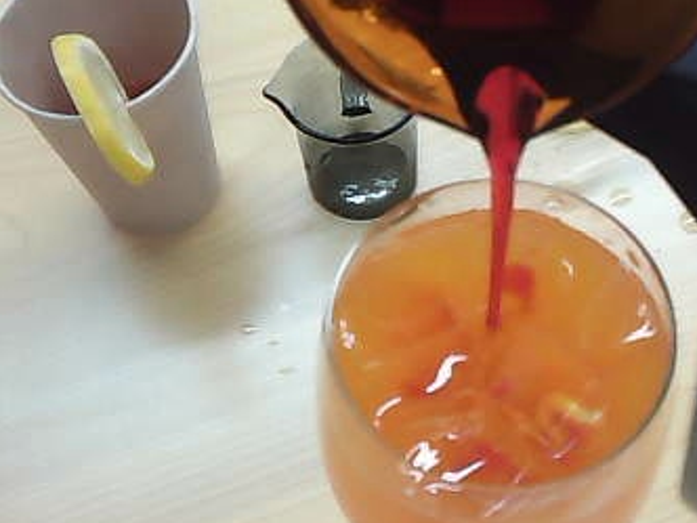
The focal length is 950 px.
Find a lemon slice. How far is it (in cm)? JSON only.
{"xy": [101, 106], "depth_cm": 30.2}
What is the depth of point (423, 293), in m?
0.175
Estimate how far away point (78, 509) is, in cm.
35.8
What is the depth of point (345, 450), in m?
0.173
